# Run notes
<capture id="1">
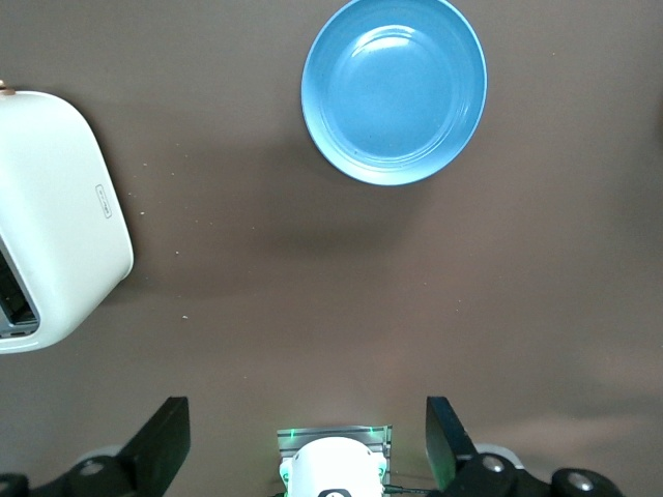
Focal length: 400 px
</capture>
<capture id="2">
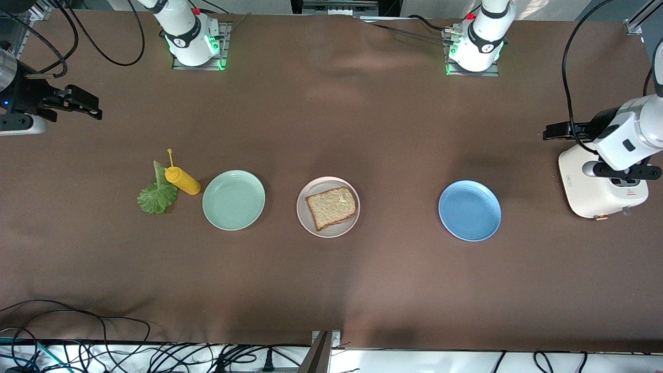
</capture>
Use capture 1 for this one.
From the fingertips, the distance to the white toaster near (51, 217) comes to 328 mm.
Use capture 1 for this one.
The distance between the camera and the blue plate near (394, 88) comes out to 443 mm.
